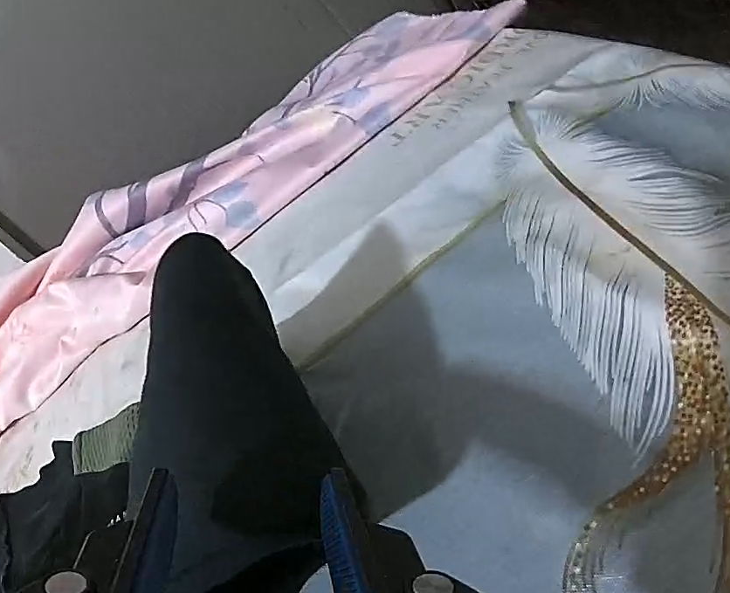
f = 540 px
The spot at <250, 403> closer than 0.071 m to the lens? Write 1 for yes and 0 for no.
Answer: 0
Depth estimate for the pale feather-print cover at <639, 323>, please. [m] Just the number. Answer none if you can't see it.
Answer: 0.172
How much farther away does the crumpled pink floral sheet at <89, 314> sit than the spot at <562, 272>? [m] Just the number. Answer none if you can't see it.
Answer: 0.248
